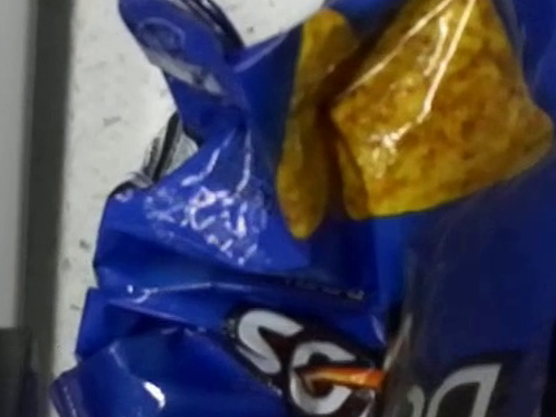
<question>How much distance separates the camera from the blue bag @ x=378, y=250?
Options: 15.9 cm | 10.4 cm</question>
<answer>15.9 cm</answer>
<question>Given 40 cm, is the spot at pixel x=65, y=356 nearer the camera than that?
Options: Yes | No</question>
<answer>Yes</answer>
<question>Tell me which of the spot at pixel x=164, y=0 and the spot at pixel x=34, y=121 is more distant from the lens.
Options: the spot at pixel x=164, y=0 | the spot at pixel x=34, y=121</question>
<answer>the spot at pixel x=34, y=121</answer>
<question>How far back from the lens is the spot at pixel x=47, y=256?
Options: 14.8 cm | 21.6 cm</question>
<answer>21.6 cm</answer>
